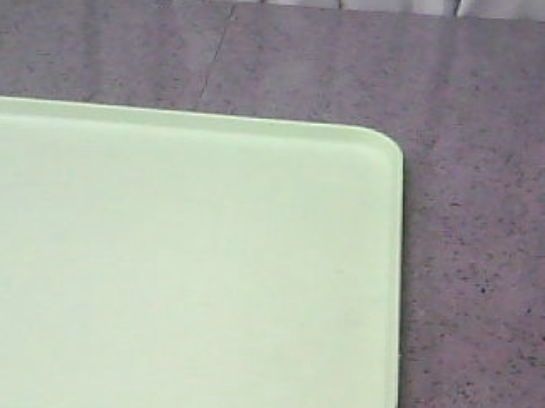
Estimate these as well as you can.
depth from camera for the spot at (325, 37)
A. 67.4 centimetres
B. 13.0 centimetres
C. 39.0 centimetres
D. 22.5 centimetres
A
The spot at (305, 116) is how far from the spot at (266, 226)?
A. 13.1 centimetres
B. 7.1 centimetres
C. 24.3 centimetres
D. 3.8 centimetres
A
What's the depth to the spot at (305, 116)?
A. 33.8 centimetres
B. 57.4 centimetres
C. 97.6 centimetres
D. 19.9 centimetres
B
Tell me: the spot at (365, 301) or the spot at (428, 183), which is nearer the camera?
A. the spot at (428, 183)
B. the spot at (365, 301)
B
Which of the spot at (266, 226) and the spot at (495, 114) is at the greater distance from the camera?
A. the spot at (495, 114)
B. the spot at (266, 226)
A
